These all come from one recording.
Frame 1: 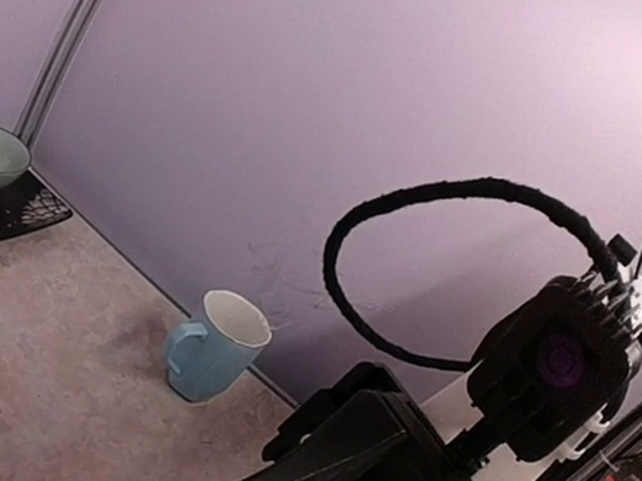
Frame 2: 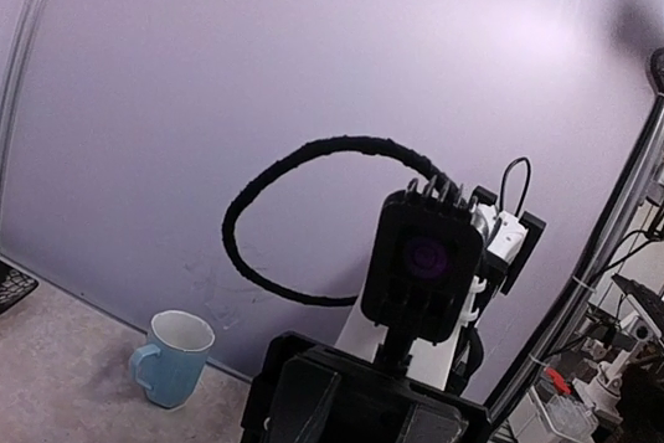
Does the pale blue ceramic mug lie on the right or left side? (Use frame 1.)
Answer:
Left.
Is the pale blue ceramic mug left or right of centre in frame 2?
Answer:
Left.
